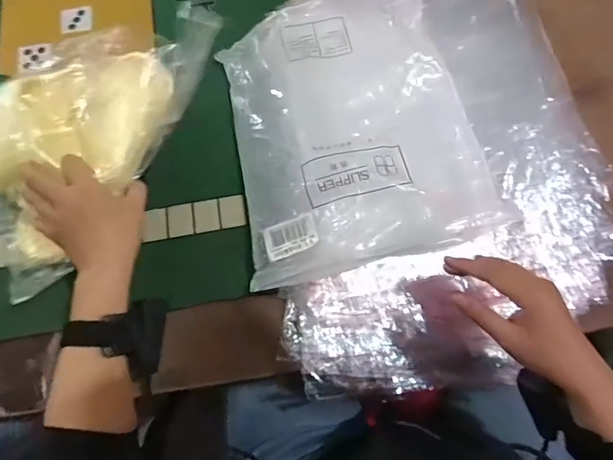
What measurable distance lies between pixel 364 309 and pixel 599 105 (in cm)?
83.7

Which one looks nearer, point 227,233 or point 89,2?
point 227,233

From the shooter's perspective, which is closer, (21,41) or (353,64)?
(353,64)

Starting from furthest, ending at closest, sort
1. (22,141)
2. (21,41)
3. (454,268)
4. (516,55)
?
(21,41) → (516,55) → (22,141) → (454,268)

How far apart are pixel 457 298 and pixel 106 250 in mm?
322

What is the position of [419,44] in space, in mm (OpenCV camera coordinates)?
(135, -222, 518)

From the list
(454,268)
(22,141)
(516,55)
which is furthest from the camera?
(516,55)

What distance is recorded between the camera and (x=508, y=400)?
0.545 m

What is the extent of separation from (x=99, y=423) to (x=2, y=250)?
267 millimetres

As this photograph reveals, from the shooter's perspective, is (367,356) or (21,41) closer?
(367,356)

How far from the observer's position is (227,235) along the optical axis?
0.520 meters

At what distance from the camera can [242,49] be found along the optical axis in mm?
553

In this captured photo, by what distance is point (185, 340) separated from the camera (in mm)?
478

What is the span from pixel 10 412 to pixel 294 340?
298 mm

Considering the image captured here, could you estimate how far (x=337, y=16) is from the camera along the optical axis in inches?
20.59

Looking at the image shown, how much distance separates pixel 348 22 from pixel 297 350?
383 mm

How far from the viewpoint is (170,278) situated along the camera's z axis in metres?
0.502

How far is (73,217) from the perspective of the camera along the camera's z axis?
0.417m

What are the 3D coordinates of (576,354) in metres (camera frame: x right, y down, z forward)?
(0.212, 0.098, 0.351)

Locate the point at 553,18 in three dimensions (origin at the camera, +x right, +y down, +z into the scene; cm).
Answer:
(52.9, -45.2, 91.9)

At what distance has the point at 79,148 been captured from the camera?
0.490m

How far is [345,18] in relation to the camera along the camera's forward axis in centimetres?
52.2

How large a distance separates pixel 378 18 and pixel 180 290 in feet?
1.293
